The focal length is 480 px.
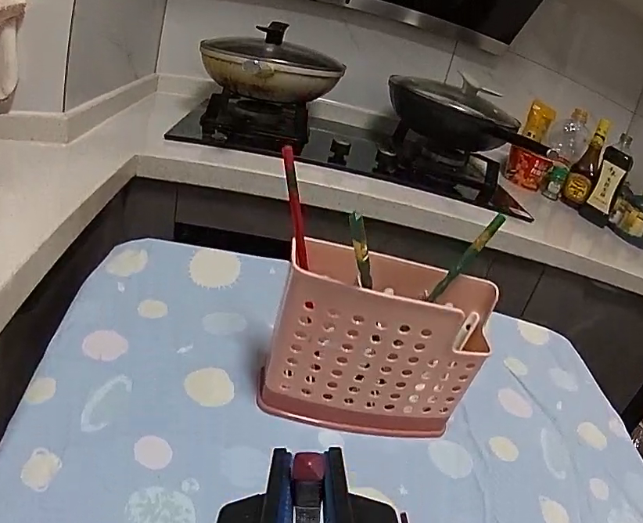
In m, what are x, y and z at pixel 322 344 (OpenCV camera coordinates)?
(0.001, 0.065, 0.375)

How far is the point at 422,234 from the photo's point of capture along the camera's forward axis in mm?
854

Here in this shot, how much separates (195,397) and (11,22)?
703 millimetres

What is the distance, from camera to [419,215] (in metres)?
0.828

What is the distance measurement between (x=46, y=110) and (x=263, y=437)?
0.678 meters

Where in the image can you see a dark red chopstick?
[307, 521]

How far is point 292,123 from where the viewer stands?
1.049 m

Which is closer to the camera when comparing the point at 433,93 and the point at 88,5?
the point at 88,5

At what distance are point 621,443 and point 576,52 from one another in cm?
121.1

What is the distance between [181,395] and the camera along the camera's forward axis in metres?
0.395

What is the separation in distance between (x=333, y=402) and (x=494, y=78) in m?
1.203

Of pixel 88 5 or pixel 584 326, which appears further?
pixel 584 326

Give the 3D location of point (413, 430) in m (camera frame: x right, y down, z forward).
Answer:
(0.088, 0.156, 0.427)

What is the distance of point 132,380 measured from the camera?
1.293 feet

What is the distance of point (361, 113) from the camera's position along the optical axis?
1304mm

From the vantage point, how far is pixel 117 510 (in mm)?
279

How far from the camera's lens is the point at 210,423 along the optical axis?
376mm
